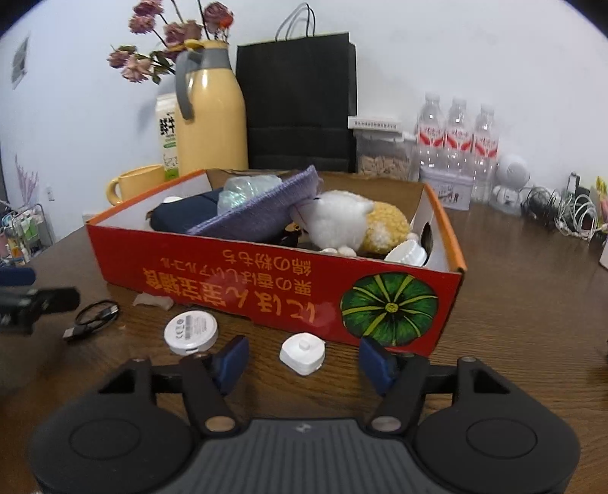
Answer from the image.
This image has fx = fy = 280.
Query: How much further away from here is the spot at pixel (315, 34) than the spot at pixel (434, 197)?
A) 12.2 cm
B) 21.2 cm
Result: B
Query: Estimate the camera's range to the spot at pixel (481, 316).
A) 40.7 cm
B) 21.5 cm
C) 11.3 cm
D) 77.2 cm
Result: B
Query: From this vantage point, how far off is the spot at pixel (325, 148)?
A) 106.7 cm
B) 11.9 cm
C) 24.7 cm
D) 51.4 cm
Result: D
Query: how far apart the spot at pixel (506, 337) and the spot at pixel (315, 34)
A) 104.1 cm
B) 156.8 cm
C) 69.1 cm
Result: C
